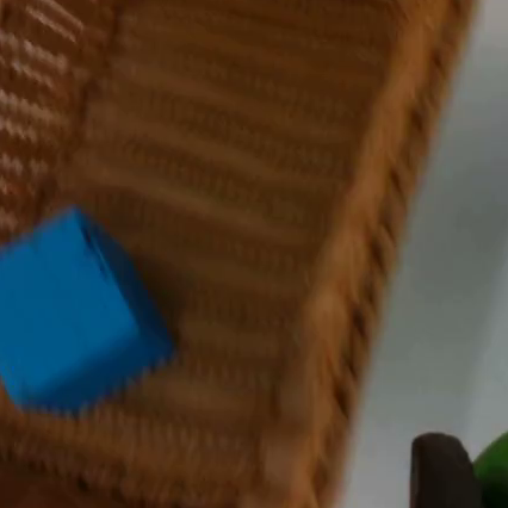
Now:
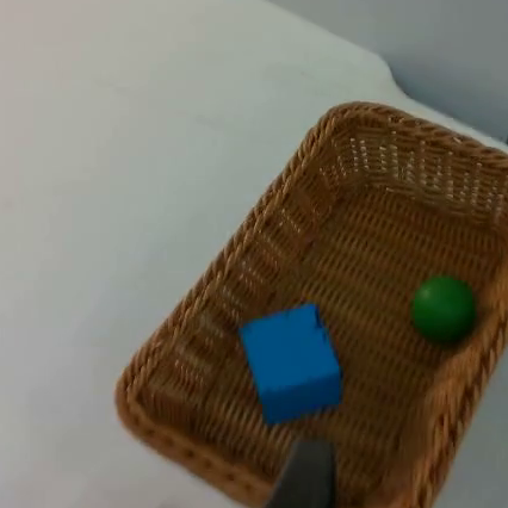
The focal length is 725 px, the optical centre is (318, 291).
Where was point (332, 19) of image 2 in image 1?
out of view
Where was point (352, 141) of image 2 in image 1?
out of view
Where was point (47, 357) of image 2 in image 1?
out of view
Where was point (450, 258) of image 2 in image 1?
[316, 61]
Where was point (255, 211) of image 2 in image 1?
out of view
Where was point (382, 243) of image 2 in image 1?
[204, 59]
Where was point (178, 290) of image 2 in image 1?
out of view
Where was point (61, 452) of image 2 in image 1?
out of view
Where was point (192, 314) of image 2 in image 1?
out of view
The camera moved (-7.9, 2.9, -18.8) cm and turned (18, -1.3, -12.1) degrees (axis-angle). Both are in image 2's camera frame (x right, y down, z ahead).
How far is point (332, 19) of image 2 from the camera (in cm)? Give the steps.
Match in image 1: out of view, so can't triangulate
Estimated depth ≈ 66.8 cm
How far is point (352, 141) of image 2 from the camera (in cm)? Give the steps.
Match in image 1: out of view, so can't triangulate
Estimated depth ≈ 54.7 cm
